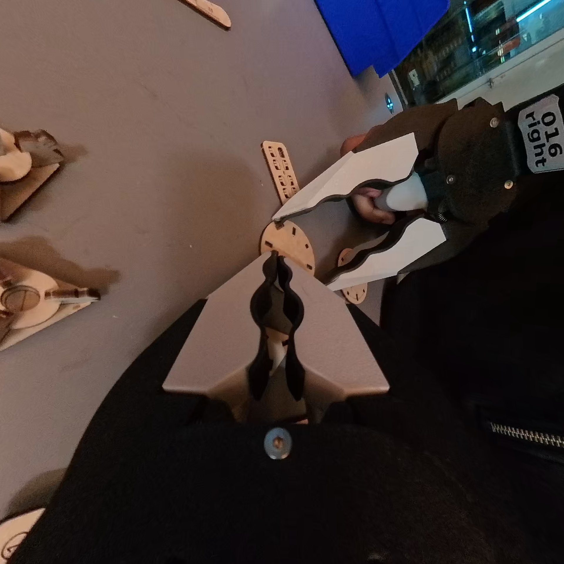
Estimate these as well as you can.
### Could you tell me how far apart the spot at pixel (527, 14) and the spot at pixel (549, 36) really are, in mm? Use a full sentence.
Between the spot at pixel (527, 14) and the spot at pixel (549, 36), the distance is 1309 mm.

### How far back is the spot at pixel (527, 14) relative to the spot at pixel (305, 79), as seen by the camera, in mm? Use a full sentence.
The distance from the camera to the spot at pixel (527, 14) exceeds that to the spot at pixel (305, 79) by 2854 mm.

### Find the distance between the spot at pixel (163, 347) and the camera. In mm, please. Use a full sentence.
From where the picture was taken, the spot at pixel (163, 347) is about 76 mm away.

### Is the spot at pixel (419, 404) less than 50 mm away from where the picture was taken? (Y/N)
N

